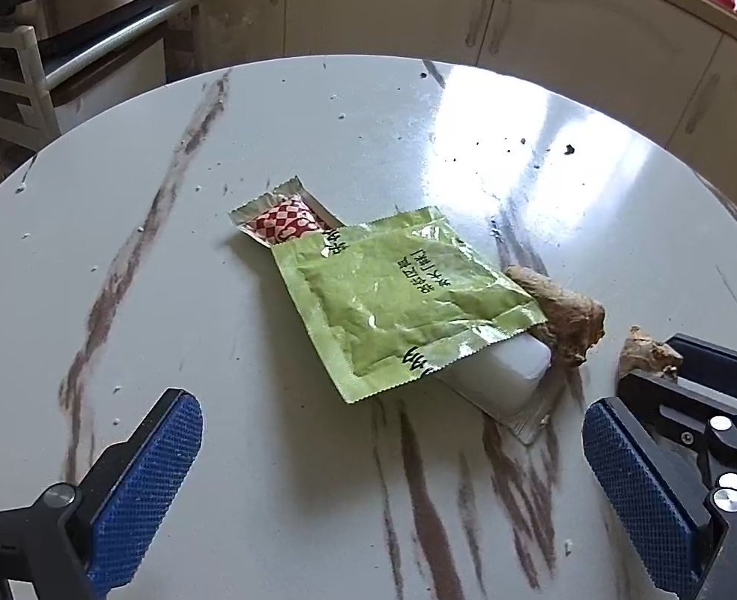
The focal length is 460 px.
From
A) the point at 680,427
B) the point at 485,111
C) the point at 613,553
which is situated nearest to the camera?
the point at 680,427

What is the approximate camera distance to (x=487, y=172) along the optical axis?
0.871 ft

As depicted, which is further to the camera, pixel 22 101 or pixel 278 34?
pixel 278 34

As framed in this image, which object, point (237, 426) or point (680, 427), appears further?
point (237, 426)

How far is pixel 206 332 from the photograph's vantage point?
0.186 meters

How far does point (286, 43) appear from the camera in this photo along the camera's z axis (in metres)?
0.899

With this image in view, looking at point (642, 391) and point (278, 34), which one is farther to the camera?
point (278, 34)

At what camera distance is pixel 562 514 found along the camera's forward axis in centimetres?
15.3

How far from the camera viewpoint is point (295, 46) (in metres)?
0.901

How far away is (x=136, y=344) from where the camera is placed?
0.179 meters

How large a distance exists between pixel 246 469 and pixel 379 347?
0.064 meters

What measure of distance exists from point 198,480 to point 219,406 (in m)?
0.030

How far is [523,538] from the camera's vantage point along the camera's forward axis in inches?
5.80

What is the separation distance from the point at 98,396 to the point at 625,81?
2.998 ft

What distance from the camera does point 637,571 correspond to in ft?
0.452

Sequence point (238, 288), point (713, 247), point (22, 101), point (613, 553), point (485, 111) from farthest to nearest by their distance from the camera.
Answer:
point (22, 101) > point (485, 111) > point (713, 247) > point (238, 288) > point (613, 553)

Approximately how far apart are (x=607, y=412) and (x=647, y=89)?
2.839 ft

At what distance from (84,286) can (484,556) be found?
201 mm

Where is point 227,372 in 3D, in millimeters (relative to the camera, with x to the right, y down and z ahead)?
(-55, 29, 177)

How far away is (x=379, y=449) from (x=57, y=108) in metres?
0.731

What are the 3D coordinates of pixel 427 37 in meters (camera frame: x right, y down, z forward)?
(0.109, -0.497, 0.798)

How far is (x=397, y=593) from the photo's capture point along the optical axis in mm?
134

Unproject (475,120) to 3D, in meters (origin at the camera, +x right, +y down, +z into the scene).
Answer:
(0.073, -0.122, 0.301)
